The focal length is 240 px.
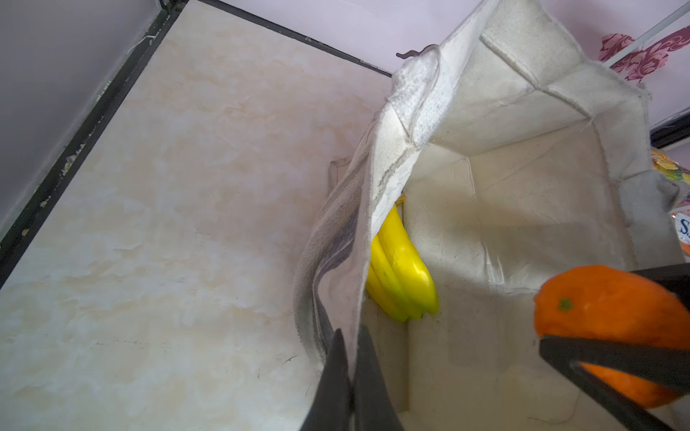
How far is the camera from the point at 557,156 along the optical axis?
25.2cm

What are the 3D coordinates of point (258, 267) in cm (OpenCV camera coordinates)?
(-11.8, 7.5, 31.8)

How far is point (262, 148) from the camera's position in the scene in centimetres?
38.2

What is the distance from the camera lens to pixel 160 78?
37.3cm

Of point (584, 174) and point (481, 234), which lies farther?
point (481, 234)

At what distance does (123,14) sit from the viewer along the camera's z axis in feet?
1.272

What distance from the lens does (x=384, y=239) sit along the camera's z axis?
0.300m

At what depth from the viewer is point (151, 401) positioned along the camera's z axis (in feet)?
0.798

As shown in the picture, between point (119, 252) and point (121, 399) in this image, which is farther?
point (119, 252)

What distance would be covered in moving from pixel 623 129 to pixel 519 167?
9.0cm

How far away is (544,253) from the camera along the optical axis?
0.248 m

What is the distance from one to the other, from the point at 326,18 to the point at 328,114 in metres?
0.203

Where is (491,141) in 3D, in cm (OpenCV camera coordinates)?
(16.9, -7.2, 28.4)

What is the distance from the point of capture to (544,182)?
0.262 meters

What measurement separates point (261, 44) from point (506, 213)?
0.496 meters

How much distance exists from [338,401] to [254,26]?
585 millimetres

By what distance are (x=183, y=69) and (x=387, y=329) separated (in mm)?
493

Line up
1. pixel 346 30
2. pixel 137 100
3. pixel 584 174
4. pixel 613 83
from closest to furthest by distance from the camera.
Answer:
pixel 613 83
pixel 584 174
pixel 137 100
pixel 346 30

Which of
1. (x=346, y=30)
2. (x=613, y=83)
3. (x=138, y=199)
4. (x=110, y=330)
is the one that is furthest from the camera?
(x=346, y=30)

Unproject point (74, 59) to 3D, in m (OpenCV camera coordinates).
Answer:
(-0.377, -0.189, 0.331)

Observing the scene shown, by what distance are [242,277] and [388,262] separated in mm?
186

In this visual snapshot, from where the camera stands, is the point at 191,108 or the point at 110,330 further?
the point at 191,108

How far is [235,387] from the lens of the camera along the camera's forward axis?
267 millimetres
